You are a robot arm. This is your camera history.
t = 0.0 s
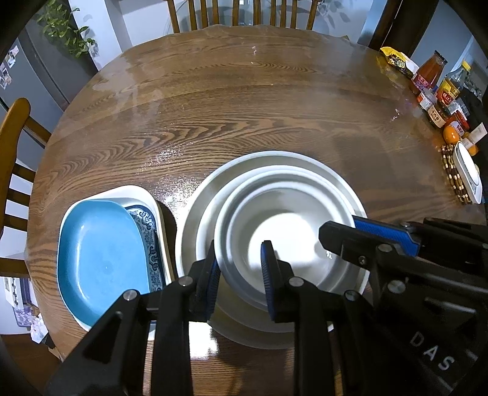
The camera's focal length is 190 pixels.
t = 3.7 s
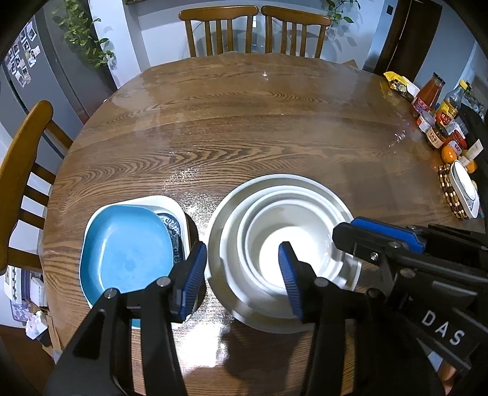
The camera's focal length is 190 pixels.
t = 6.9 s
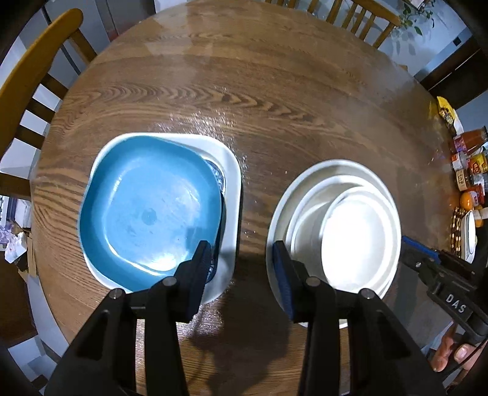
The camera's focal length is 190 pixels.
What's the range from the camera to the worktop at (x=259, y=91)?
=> 0.199m or so.
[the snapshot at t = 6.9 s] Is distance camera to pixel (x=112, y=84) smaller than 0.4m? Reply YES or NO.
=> YES.
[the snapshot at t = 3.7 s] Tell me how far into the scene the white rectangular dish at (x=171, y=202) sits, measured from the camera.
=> 0.186m, roughly.
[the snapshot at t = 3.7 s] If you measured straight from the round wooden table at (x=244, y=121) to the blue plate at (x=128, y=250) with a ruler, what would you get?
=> ~0.245m
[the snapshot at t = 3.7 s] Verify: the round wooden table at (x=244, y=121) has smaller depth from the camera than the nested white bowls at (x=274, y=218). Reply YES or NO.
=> NO.
